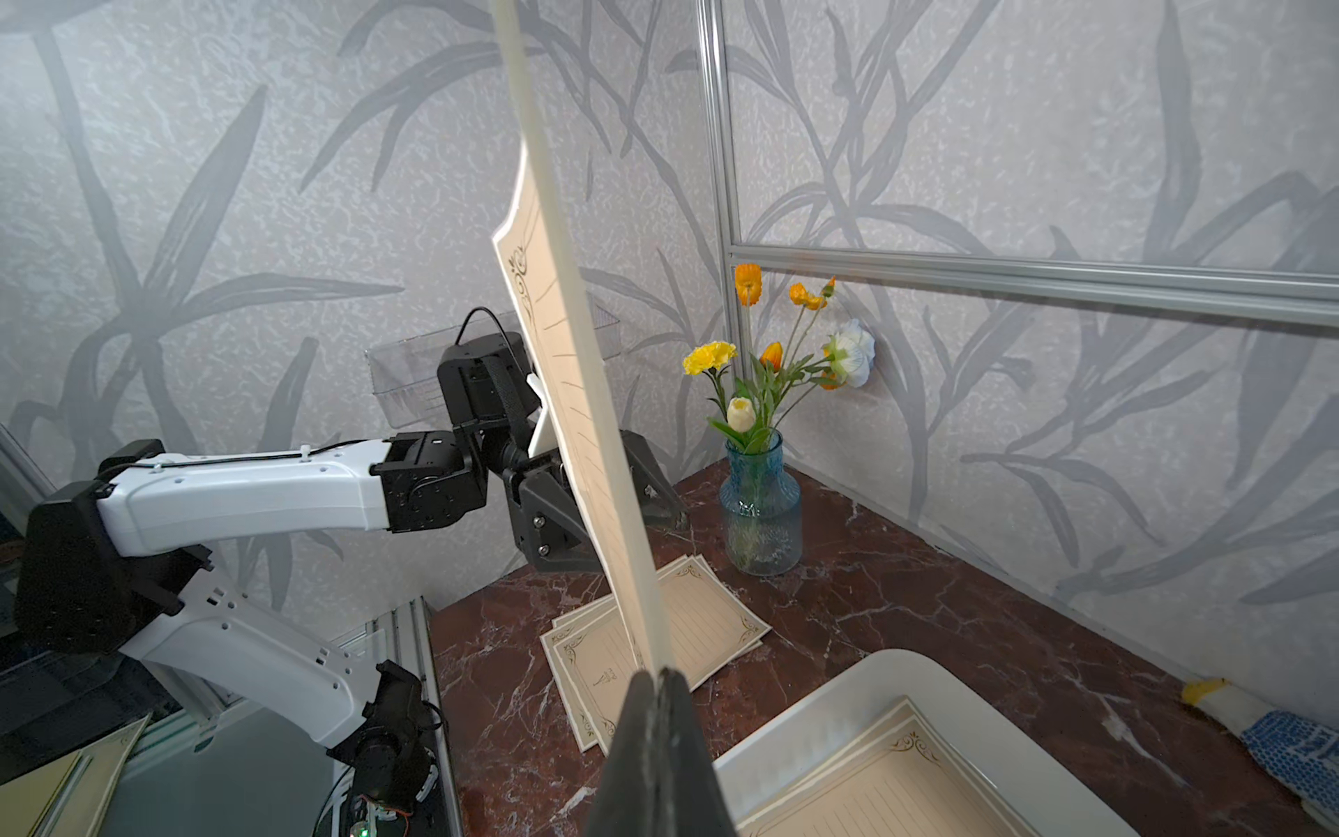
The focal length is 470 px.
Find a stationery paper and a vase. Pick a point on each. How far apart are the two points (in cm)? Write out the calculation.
Stationery paper: pixel (718, 629), depth ≈ 65.7 cm
Vase: pixel (760, 492), depth ≈ 68.2 cm
Gap in the image plane ≈ 18.6 cm
Depth gap = 68.2 - 65.7 = 2.5 cm
Distance = √(gap in the image plane² + depth gap²) = √(18.6² + 2.5²) = 18.8 cm
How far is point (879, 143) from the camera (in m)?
0.62
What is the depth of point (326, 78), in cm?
57.0
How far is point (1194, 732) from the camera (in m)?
0.46
